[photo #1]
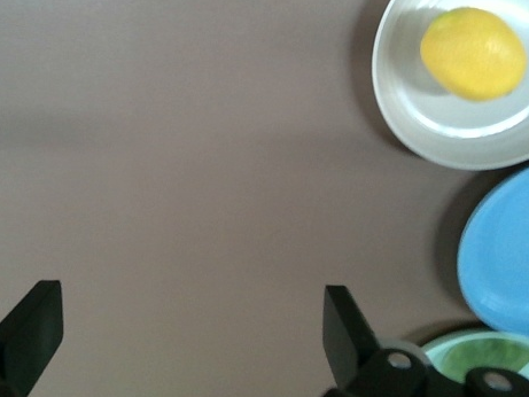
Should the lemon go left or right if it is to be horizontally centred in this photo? left
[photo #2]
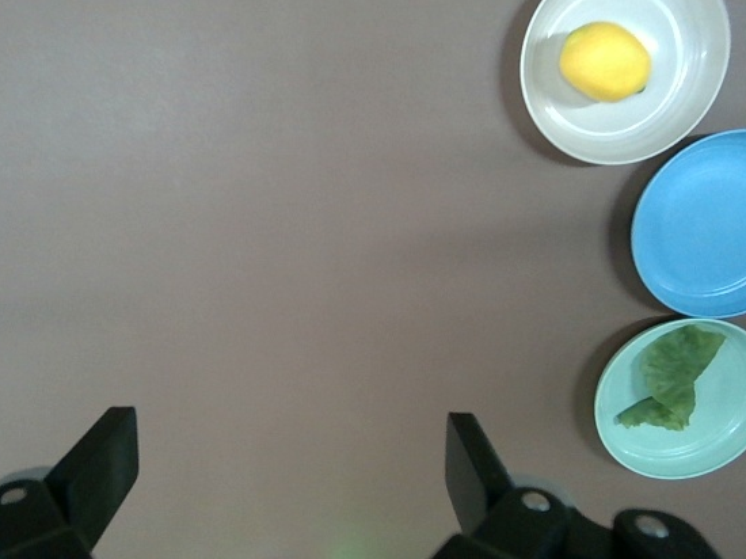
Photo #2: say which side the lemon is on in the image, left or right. right
